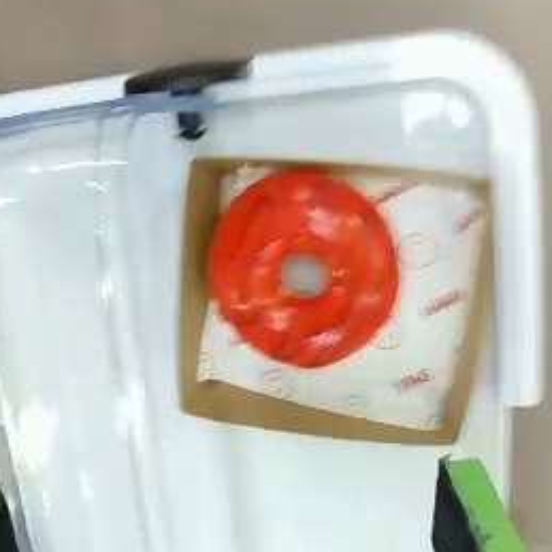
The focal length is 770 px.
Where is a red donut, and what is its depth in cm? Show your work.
Pixel: (303, 214)
Edges: (236, 198), (371, 334)
Size in the image = √((371 − 236)² + (334 − 198)²) = 192 px
Physical size ≈ 9.0 cm
Depth = focal length × physical size ÷ size in the image = 770 × 9.0 ÷ 192 = 36.1 cm
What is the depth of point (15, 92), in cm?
41.0
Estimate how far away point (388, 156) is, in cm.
35.3
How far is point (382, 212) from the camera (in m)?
0.348
